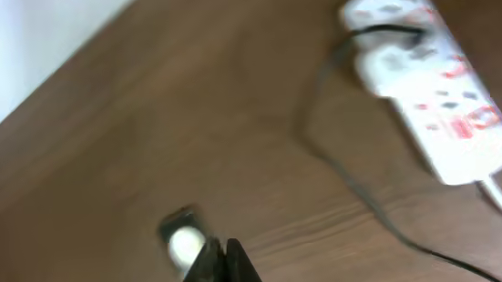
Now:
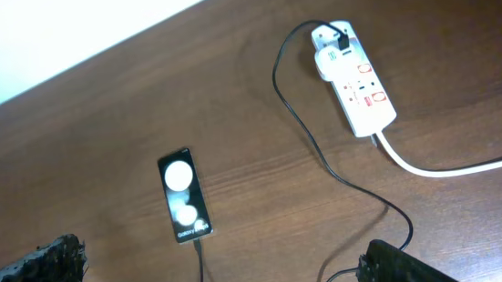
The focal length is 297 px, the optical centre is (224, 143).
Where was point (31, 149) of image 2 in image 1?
[12, 215]
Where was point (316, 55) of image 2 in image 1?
[361, 60]
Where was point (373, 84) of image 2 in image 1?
[472, 96]
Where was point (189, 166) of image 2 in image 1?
[200, 235]
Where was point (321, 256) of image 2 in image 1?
out of view
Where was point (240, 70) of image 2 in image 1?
[240, 85]
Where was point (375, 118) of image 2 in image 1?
[479, 159]
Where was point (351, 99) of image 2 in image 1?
[431, 127]
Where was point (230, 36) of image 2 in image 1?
[214, 31]
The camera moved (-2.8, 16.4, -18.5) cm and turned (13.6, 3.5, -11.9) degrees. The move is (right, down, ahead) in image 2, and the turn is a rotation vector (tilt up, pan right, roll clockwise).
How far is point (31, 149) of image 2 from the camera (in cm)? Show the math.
Same point in image 1: (12, 215)
Lens distortion: small
With the camera's turn undone = (12, 215) rotated by (-13.6, -3.5, 11.9) degrees = (-54, 246)
Disparity in y = 246 - 149 = 97 px
Pixels from centre = 246 - 143 = 103 px
Depth = (focal length · move down - pixels from centre · move ahead) / disparity = (297 · 16.4 - 103 · (-18.5)) / 97 = (4870.8 - (-1905.5)) / 97 = 6776.3 / 97 = 69.9 cm
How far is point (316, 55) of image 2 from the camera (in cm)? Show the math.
Same point in image 1: (361, 60)
Lens distortion: small
With the camera's turn undone = (361, 60) rotated by (-13.6, -3.5, 11.9) degrees = (343, 160)
Disparity in y = 160 - 55 = 105 px
Pixels from centre = 160 - 143 = 17 px
Depth = (focal length · move down - pixels from centre · move ahead) / disparity = (297 · 16.4 - 17 · (-18.5)) / 105 = (4870.8 - (-314.5)) / 105 = 5185.3 / 105 = 49.4 cm
